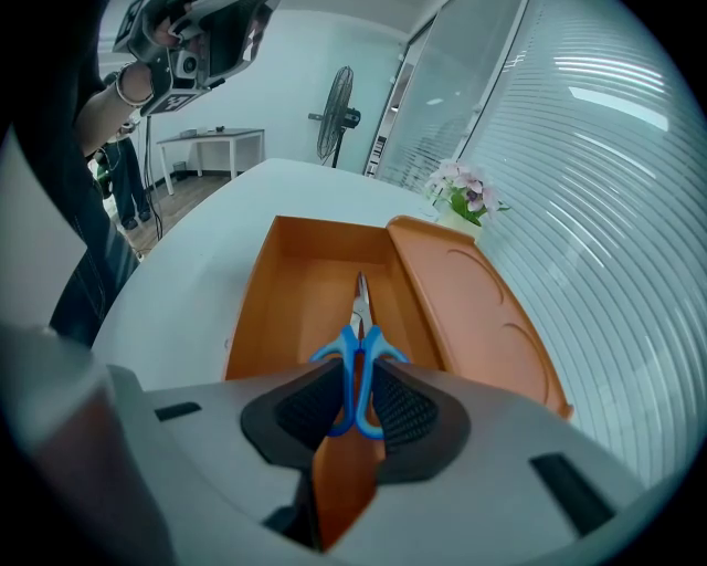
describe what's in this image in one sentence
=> A wrist or hand-held gripper camera view of a white table with an orange box, blue-handled scissors held in front of it, a pot of flowers behind, and a fan and a small table in the background.
From the camera, how far is the orange container near (293, 300)?
=> around 158 mm
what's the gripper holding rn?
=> blue-handled scissors
what depth is the scissors near (349, 366) at
=> around 101 mm
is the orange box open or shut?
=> The orange box is open.
